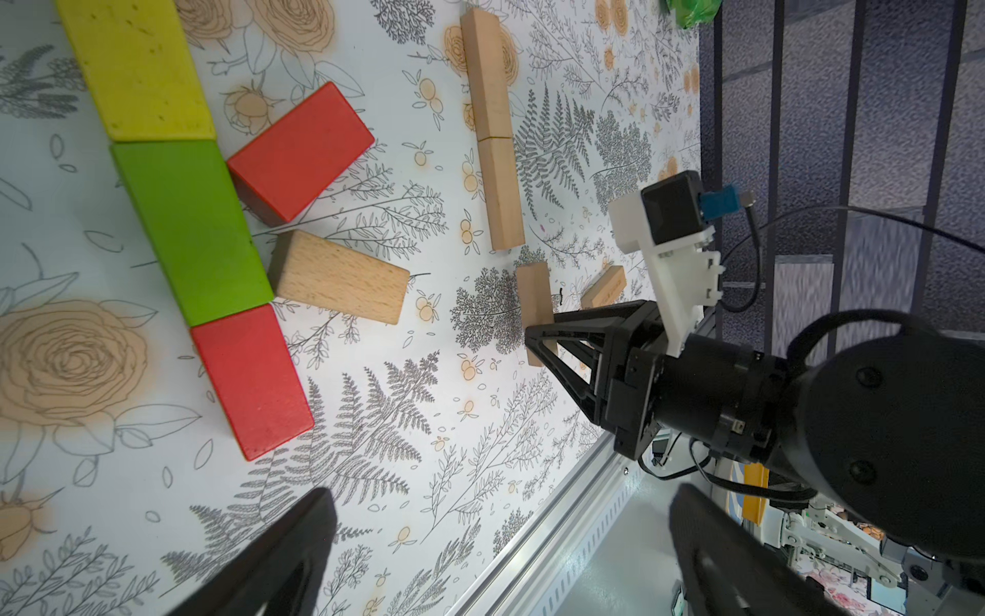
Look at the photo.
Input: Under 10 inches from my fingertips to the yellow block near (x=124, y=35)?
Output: yes
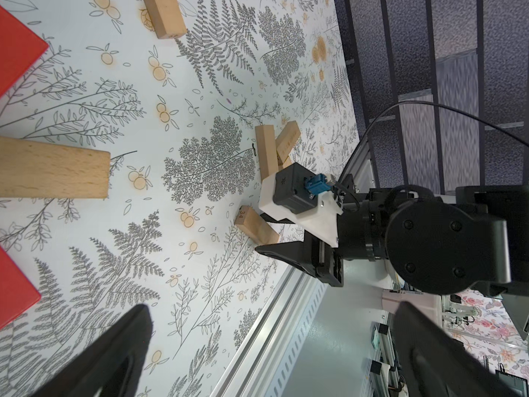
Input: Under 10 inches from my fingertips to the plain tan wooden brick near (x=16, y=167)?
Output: yes
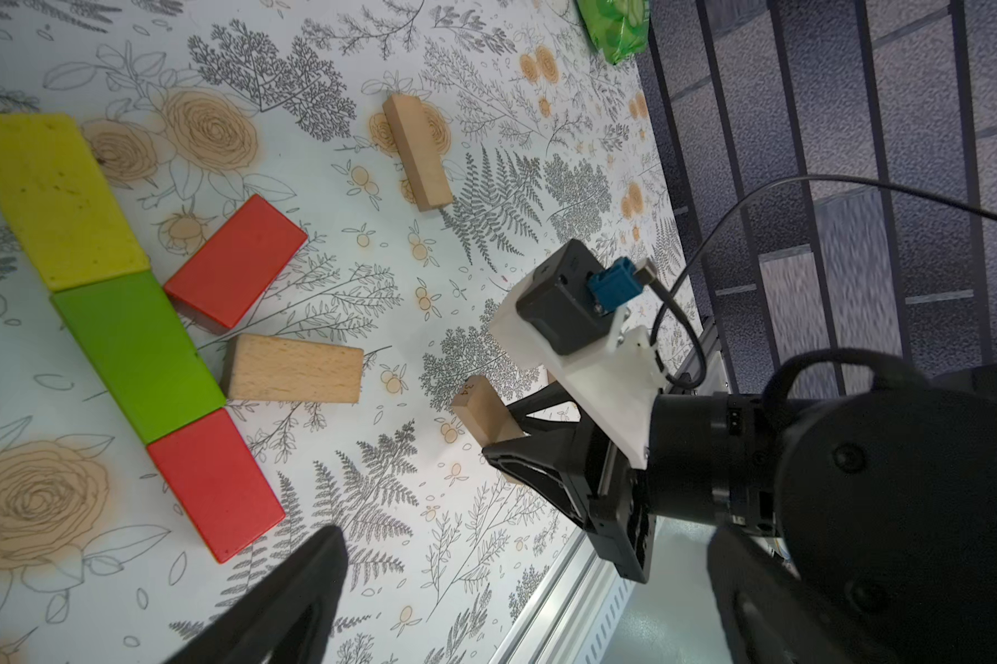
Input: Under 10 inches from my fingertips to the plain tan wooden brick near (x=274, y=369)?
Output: yes
